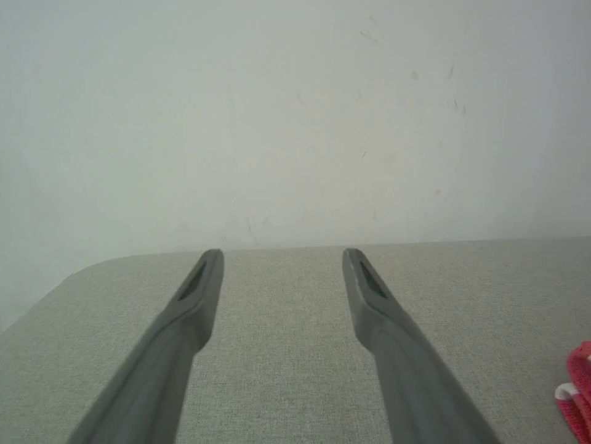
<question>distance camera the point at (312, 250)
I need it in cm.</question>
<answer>about 48.2 cm</answer>
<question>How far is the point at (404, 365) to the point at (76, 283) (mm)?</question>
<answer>about 539 mm</answer>
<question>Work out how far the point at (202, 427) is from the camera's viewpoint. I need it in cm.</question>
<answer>about 21.5 cm</answer>
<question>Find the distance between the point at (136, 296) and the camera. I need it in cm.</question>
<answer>about 38.3 cm</answer>
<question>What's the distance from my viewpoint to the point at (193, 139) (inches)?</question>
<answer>about 23.1 in</answer>
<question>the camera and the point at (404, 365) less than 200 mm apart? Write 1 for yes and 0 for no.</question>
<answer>1</answer>
